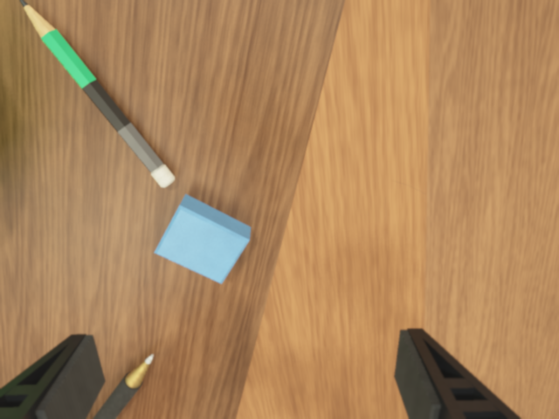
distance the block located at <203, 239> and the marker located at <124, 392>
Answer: 12.9 cm
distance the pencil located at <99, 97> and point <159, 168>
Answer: 4.2 cm
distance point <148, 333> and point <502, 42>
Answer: 91.9 cm
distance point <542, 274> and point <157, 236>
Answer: 119.0 cm
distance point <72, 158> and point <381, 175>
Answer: 16.0 cm
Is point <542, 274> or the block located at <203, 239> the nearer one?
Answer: the block located at <203, 239>
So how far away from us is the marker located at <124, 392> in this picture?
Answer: 24.7 cm
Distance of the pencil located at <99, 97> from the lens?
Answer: 17.6 cm
